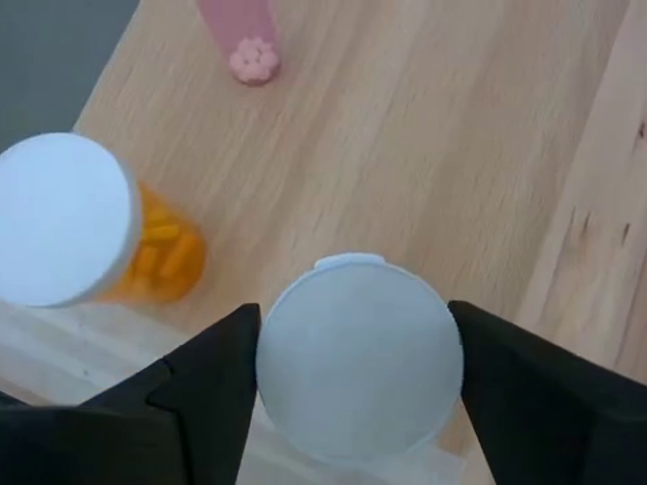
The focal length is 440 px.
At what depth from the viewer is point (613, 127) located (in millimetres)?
323

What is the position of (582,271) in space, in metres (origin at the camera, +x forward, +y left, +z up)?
(0.307, -0.181, -0.020)

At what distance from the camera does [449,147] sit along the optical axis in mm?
177

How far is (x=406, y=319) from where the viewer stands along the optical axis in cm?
9.3

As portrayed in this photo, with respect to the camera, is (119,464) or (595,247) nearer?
(119,464)

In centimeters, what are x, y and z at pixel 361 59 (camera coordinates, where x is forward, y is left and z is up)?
(18.4, -1.6, 7.7)

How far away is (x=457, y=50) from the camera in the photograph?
0.599 ft

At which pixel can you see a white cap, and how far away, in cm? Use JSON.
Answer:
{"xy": [359, 361], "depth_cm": 9.2}

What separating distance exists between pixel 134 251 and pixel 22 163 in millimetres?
37

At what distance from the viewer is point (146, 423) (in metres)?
0.049

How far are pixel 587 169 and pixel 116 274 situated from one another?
326mm

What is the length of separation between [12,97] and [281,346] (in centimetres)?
150.3

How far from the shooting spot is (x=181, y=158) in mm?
180

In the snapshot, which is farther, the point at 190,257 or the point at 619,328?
the point at 619,328

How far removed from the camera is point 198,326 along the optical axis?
16.8 cm

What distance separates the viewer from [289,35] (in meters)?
0.188

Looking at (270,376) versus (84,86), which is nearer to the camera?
(270,376)

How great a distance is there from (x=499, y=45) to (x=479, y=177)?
0.057 metres
